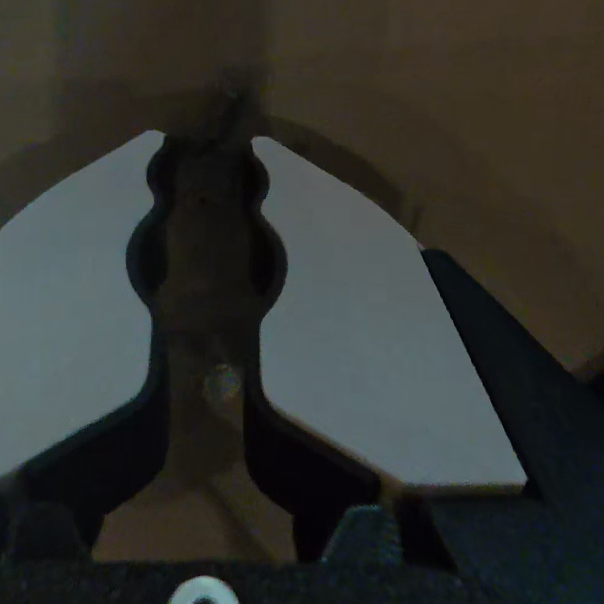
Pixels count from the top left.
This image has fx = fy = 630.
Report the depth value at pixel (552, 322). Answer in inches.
6.6 inches or so.

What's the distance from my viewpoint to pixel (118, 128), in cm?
It's roughly 13.6 centimetres from the lens.

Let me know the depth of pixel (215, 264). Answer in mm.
I'd estimate 148 millimetres.

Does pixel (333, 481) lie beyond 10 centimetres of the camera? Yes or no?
No.

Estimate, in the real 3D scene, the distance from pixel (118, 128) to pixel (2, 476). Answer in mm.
Straight line: 94 millimetres.

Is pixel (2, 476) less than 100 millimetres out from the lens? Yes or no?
Yes.

